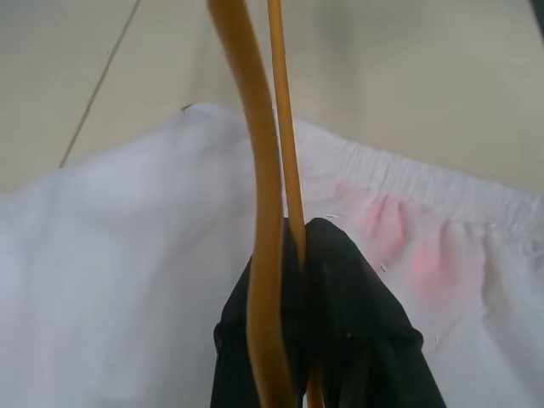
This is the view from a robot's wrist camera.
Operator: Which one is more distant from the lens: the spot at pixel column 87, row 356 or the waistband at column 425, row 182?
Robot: the waistband at column 425, row 182
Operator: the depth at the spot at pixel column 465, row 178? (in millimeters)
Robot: 229 mm
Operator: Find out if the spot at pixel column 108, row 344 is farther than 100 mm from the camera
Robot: yes
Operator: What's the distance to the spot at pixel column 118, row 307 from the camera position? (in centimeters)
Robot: 18.9 cm
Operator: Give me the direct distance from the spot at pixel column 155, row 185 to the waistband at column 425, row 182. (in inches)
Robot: 7.2 in
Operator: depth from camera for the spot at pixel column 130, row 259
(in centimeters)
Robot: 20.2 cm
